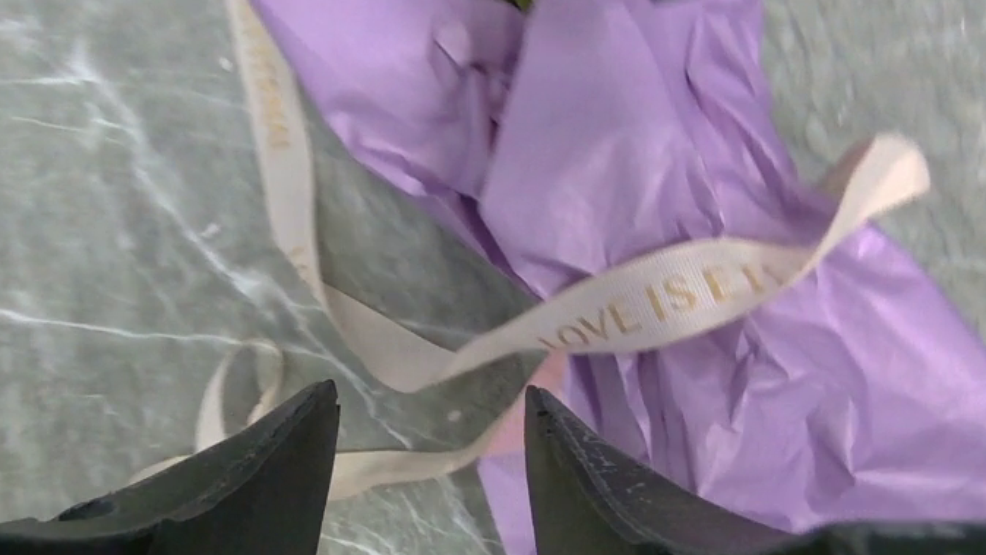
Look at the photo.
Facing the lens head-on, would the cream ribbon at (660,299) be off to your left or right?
Left.
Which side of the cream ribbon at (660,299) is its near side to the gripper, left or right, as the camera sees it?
Left.
